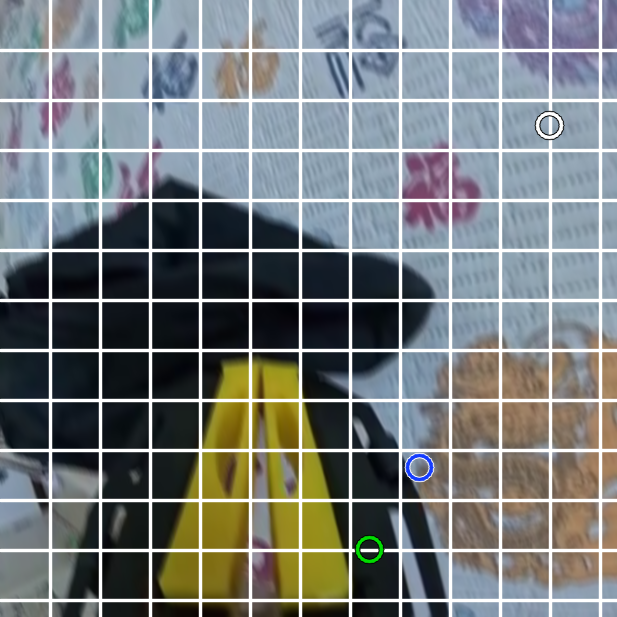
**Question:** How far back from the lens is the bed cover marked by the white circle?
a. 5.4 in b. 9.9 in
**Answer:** a.

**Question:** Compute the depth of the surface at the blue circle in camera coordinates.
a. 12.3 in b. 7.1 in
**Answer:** b.

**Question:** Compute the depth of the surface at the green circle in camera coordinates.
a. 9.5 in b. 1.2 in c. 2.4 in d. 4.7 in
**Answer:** c.

